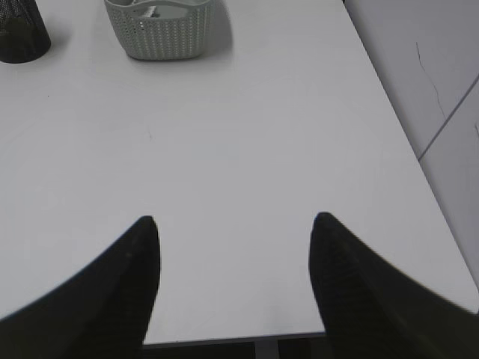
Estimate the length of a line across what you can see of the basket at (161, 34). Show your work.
True size ≈ 12.7 cm
Edges: (114, 30), (209, 30)
Size in pixels = 209 - 114 = 95 px
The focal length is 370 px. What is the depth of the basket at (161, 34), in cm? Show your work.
Depth = focal length · true size / size in pixels = 370 · 12.7 / 95 = 49.5 cm
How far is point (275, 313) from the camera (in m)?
0.325
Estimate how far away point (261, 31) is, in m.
0.587
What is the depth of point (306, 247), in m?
0.365
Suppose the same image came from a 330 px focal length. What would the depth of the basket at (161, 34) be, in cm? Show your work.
Depth = focal length · true size / size in pixels = 330 · 12.7 / 95 = 44.1 cm
